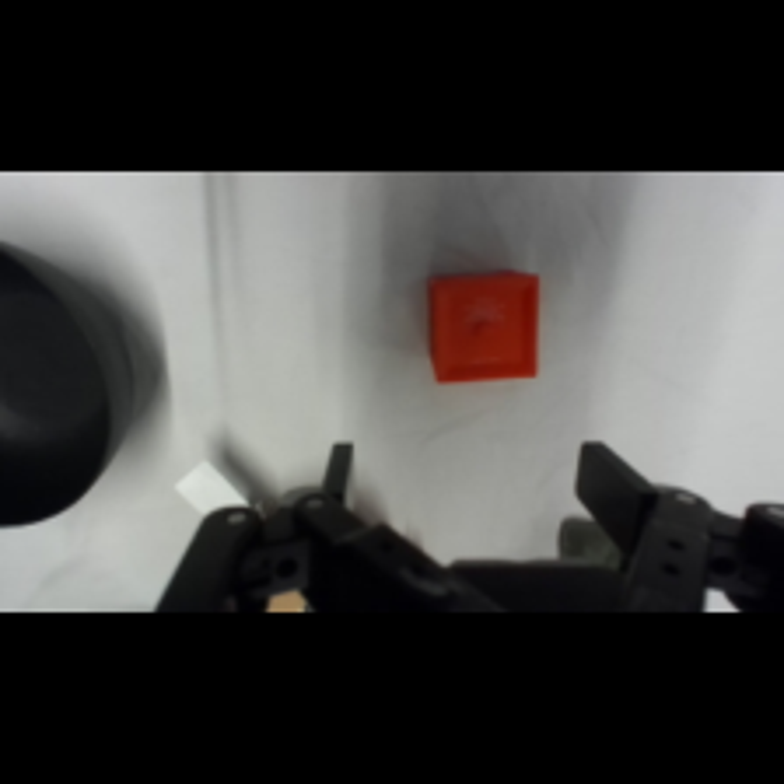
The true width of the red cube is 2.2 inches.
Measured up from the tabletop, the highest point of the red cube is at 2.1 inches.
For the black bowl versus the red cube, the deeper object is the black bowl.
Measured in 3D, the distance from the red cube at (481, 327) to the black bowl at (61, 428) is 11.8 inches.
